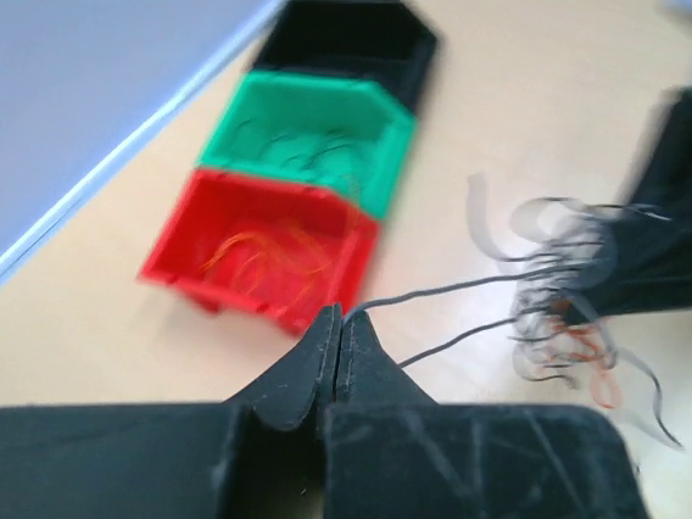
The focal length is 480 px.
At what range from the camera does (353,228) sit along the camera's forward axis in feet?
1.400

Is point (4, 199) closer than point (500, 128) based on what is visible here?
No

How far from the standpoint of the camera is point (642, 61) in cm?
48.9

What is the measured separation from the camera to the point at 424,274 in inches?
17.39

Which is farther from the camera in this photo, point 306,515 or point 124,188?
point 124,188

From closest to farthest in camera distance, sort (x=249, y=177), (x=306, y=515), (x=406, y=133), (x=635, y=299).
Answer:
1. (x=306, y=515)
2. (x=635, y=299)
3. (x=249, y=177)
4. (x=406, y=133)

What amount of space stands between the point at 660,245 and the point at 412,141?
12.41 inches

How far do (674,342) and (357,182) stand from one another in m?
0.317

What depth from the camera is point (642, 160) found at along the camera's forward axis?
0.800 ft

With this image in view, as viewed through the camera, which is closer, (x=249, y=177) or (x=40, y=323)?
(x=249, y=177)

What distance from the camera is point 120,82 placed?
569 millimetres

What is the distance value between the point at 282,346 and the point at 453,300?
0.163 meters

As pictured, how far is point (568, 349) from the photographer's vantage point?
384mm

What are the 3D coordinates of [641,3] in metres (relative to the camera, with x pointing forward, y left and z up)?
(0.522, -0.333, 0.289)

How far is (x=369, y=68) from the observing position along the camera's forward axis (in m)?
0.562

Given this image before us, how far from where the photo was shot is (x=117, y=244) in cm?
53.8

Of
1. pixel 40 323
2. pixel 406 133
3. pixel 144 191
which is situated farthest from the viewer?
pixel 144 191

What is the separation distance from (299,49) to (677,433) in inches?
20.64

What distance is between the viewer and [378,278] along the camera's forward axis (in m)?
0.450

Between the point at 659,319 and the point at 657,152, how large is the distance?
0.204 meters

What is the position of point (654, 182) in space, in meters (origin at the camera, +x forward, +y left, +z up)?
(0.235, -0.157, 0.040)

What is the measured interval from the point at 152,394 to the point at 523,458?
1.556 ft

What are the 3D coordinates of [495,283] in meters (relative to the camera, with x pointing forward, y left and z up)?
(0.423, -0.134, -0.021)
